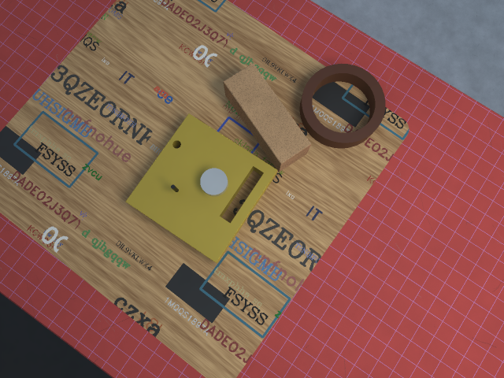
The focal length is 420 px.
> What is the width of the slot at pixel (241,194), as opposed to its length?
1.5 cm
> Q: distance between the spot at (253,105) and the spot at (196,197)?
12.5 cm
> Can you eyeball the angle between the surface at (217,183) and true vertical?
90 degrees
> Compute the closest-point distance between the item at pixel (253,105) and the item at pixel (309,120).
1.7 cm
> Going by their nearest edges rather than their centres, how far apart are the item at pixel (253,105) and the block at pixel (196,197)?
0.3 cm
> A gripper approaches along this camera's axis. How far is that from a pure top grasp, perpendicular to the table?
10 degrees
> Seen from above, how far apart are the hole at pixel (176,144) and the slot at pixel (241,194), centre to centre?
9.8 cm
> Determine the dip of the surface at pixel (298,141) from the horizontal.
0 degrees
